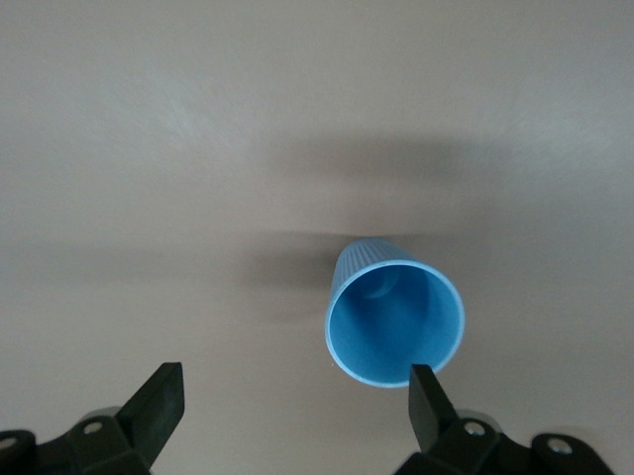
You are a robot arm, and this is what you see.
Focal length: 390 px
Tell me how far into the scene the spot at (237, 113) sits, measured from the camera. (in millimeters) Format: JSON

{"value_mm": 295}

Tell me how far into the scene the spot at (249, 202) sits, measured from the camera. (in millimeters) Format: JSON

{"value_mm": 312}

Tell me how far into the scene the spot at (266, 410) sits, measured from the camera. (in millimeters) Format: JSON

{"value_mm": 361}

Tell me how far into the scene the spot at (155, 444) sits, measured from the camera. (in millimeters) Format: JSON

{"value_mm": 127}

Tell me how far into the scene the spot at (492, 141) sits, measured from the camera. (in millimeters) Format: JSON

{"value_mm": 305}

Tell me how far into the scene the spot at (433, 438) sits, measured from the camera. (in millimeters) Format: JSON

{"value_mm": 115}

